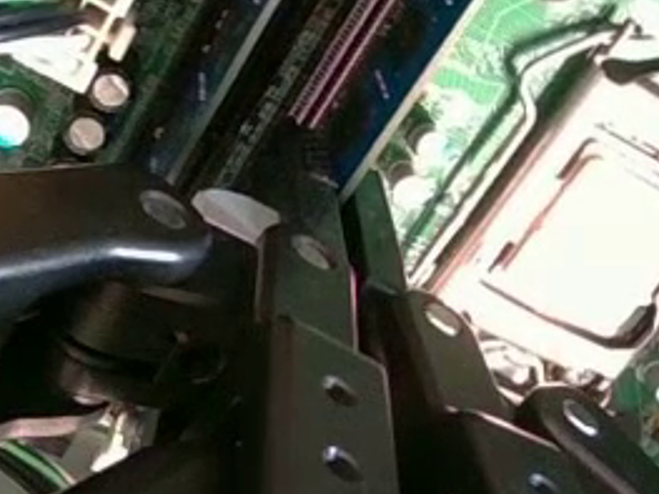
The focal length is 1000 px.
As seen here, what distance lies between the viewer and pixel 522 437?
0.107 metres

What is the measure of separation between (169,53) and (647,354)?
0.116 metres

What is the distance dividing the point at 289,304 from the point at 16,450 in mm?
119

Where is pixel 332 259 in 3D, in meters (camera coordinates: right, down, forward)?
(0.000, 0.002, 0.129)

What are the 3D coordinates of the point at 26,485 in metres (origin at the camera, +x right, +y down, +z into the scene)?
(-0.066, 0.052, 0.212)

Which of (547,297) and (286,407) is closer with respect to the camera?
(286,407)

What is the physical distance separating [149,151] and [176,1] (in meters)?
0.025

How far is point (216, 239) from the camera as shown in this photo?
0.412 feet

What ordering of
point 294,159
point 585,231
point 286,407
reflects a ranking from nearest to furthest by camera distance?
point 286,407
point 294,159
point 585,231

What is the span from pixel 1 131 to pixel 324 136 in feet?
0.176

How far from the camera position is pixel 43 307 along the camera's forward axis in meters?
0.108

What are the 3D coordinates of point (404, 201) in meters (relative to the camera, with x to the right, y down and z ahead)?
(0.014, -0.008, 0.185)

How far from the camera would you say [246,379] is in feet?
0.327

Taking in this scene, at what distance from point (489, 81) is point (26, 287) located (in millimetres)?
104

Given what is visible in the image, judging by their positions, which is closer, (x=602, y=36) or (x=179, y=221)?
(x=179, y=221)

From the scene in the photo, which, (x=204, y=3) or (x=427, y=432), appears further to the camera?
(x=204, y=3)

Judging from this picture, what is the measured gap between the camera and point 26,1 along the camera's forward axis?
0.127 m

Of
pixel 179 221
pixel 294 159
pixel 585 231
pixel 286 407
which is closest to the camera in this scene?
pixel 286 407

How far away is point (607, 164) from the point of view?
0.182m

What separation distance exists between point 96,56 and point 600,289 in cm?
10.5

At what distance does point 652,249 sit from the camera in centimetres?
19.2

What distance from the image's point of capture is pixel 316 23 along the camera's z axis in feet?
0.525

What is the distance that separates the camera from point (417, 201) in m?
0.186
